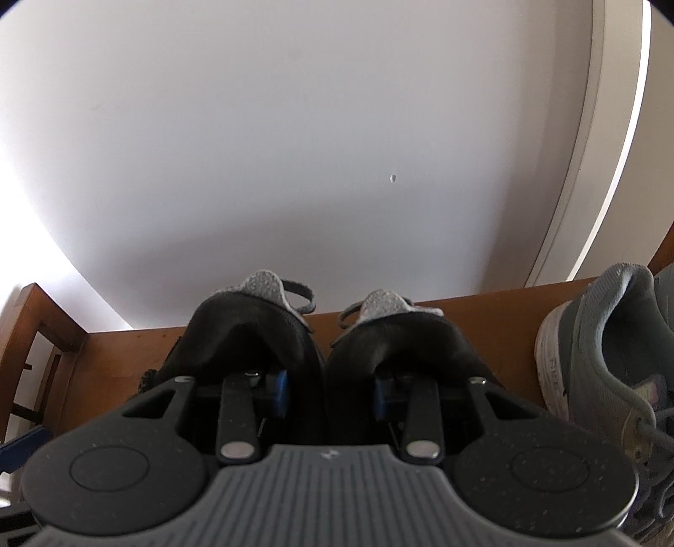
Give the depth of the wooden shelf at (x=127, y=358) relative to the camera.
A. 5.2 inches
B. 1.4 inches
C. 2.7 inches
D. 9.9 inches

D.

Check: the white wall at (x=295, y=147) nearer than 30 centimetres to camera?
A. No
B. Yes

B.

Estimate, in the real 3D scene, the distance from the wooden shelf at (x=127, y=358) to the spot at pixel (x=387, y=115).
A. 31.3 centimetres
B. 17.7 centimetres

A.

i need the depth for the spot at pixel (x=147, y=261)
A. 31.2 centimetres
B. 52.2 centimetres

A.

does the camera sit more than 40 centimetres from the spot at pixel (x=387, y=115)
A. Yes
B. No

B.

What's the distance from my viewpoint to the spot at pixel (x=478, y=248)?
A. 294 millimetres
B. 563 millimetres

A.

